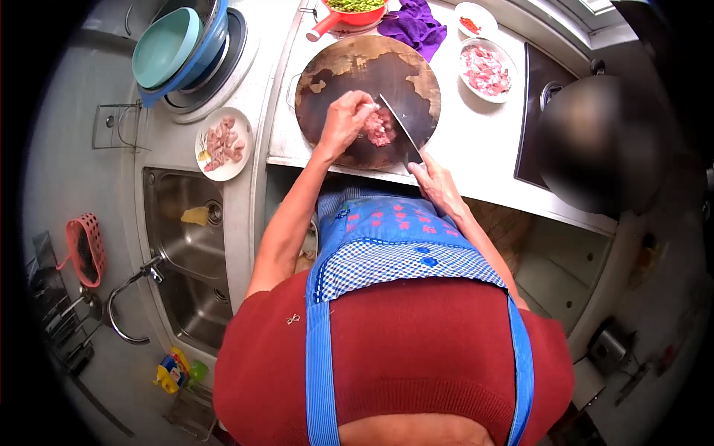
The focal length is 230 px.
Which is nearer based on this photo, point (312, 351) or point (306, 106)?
point (312, 351)

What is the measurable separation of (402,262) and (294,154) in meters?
0.413

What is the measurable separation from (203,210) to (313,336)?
766 mm

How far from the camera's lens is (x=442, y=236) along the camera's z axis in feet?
0.994

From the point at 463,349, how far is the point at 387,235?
16.5 centimetres

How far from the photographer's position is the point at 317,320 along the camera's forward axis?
18.0cm

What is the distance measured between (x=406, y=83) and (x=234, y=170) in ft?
1.432

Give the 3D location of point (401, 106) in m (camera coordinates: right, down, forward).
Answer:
(0.060, -0.250, 0.451)

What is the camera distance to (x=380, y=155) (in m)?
0.486

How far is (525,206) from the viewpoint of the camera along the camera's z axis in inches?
21.79

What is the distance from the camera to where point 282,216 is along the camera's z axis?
1.081ft

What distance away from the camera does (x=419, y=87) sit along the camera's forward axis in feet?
1.442

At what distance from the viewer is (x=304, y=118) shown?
44.9 centimetres

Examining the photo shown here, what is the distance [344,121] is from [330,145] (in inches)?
1.67

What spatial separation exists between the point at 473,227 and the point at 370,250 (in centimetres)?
21.7

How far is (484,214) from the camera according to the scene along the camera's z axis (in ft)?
4.111

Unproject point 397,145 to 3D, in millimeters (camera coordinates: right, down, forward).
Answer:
(53, -163, 473)

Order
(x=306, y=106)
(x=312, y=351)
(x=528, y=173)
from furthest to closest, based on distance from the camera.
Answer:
(x=528, y=173), (x=306, y=106), (x=312, y=351)

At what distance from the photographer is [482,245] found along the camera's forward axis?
0.367 m

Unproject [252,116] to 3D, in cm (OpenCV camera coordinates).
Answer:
(-27.9, -24.3, 43.5)

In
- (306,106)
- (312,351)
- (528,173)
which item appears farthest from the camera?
(528,173)
